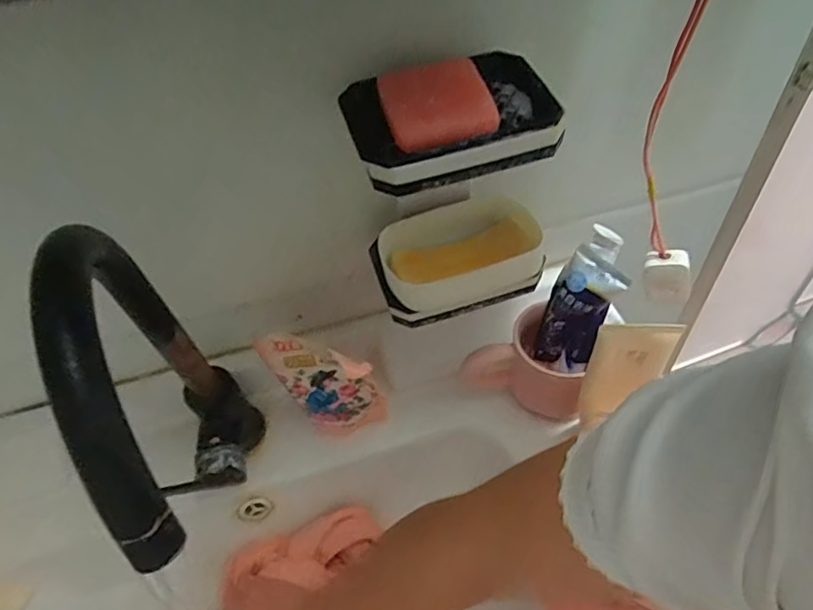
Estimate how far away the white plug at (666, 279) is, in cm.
51.5
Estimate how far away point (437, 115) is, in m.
0.35
